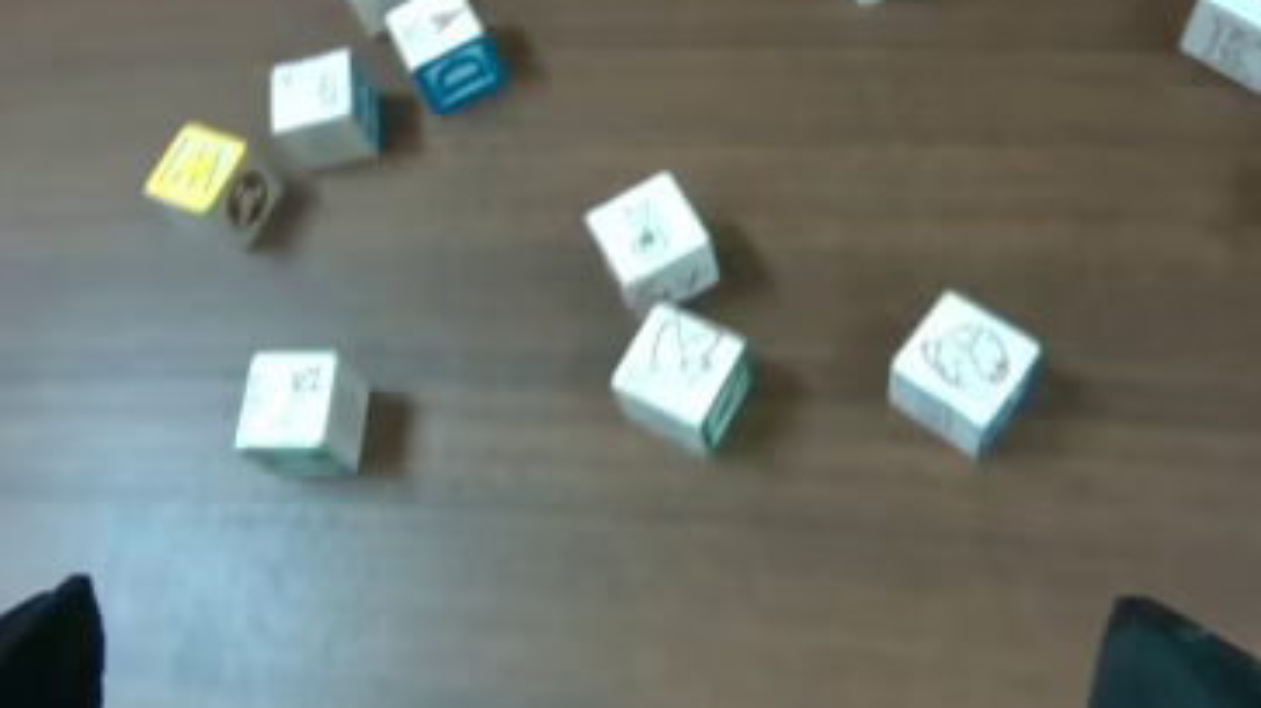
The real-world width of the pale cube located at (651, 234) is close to 3cm.
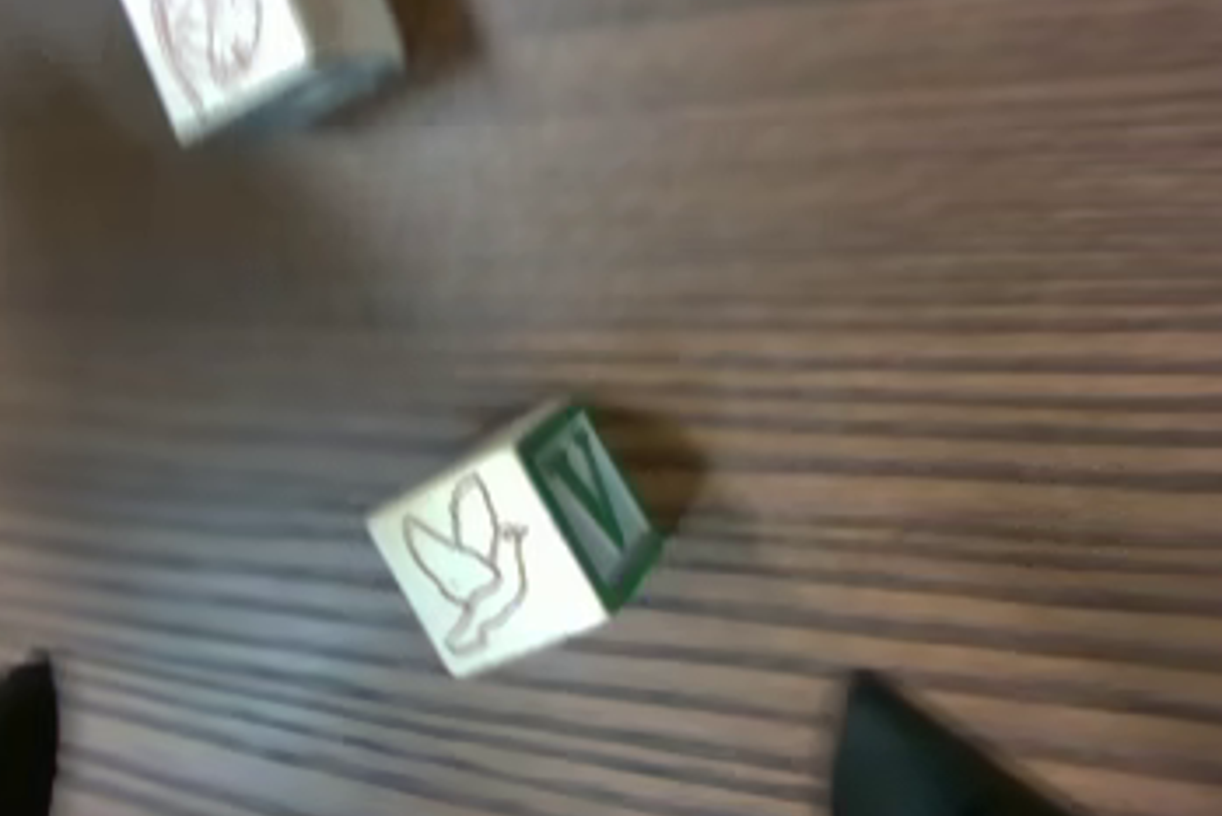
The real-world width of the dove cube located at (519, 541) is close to 4cm.
